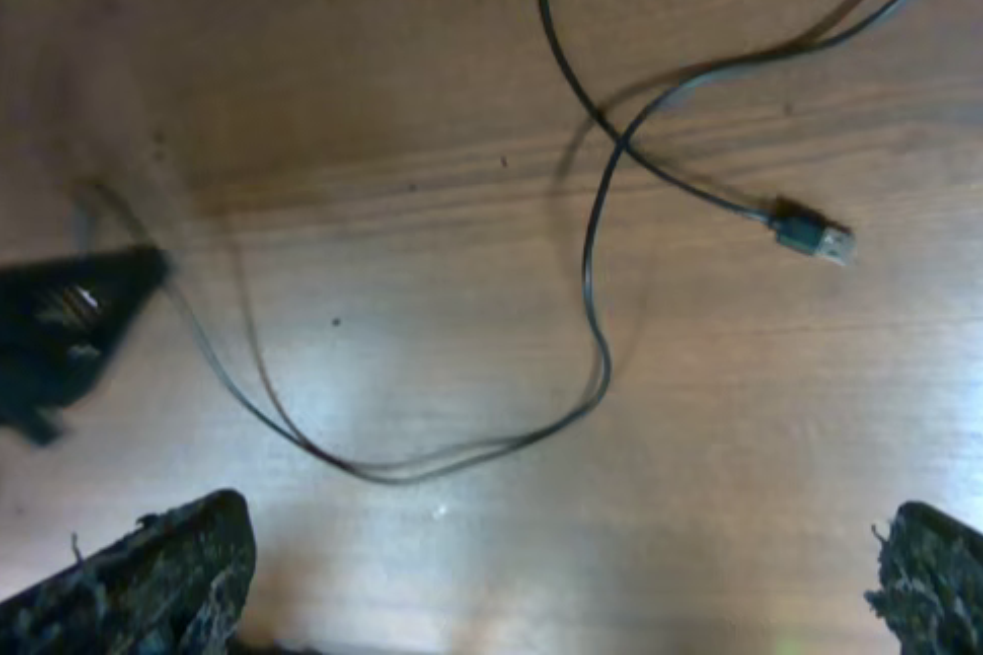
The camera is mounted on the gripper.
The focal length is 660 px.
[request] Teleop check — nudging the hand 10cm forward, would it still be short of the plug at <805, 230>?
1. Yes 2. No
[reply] 1
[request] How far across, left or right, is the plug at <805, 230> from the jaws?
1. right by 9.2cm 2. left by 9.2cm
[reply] 1
